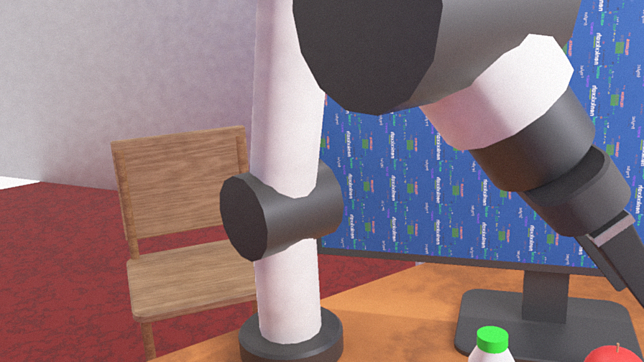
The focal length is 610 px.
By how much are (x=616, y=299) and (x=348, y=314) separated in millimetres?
382

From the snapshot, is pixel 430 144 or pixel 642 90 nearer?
pixel 642 90

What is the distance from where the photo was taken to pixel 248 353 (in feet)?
2.434

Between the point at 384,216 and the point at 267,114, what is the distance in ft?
0.834

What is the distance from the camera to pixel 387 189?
80.4 centimetres

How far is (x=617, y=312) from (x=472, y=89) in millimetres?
650

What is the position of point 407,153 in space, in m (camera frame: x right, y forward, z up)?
(0.110, 0.781, 0.035)

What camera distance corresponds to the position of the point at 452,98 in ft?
1.008

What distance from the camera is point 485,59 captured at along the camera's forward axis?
11.23 inches

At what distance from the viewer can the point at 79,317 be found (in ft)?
8.405

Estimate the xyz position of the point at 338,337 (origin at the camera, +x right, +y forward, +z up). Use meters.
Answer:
(0.020, 0.756, -0.194)

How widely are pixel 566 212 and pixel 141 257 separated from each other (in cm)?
183.2

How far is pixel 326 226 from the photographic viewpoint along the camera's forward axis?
0.722m

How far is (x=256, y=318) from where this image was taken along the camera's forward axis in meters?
0.806

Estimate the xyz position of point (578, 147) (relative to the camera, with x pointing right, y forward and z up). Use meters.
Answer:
(0.136, 0.324, 0.018)

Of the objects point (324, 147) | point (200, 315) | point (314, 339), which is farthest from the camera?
point (200, 315)

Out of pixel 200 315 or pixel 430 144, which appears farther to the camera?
pixel 200 315

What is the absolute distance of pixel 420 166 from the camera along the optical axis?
78.2 cm

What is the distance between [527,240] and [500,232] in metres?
0.034

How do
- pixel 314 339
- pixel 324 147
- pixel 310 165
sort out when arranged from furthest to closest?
pixel 324 147, pixel 314 339, pixel 310 165

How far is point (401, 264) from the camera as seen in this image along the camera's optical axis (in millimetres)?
2885

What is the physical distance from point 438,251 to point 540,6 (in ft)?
1.801
